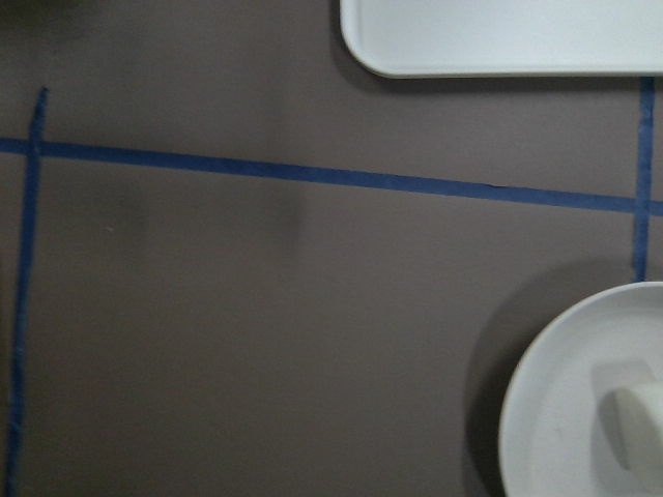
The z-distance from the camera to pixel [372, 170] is 12.6 inches.
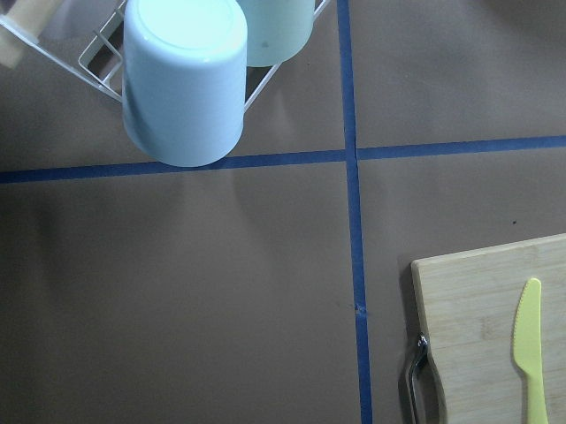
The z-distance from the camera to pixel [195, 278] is 13.6 inches.
